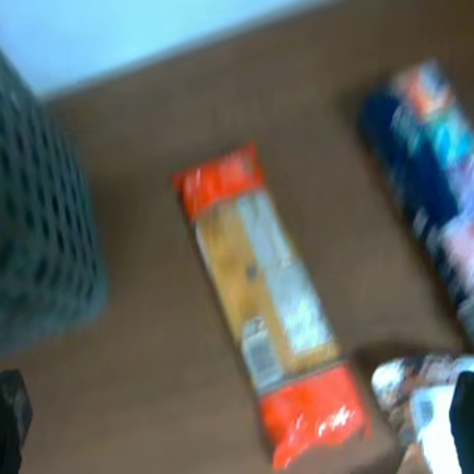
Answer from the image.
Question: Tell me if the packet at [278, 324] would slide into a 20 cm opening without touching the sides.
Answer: yes

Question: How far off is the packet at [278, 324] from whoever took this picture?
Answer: Somewhere near 38.2 cm.

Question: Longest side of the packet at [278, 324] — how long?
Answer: About 28.5 cm, I think.

